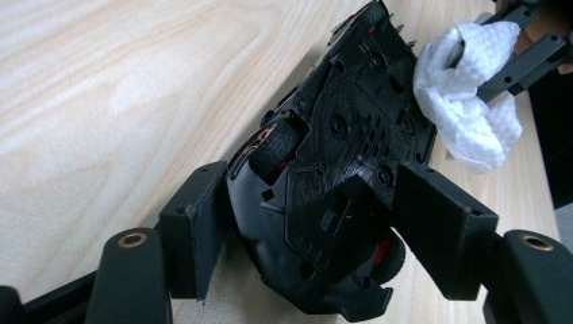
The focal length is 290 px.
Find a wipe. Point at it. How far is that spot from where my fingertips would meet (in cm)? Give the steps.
Where the fingertips would meet: at (311, 181), depth ≈ 11.4 cm
Wipe: at (479, 126), depth ≈ 12.4 cm
Forward = object depth - fingertip depth = 12.4 - 11.4 = 1.0 cm
Right of the fingertips ≈ 7.2 cm
Down from the fingertips ≈ -2.3 cm
Distance = √(forward² + right² + down²) = √(1.0² + 7.2² + (-2.3)²) = 7.6 cm
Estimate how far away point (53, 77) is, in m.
0.111
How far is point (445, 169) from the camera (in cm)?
17.5
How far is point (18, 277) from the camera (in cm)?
8.0
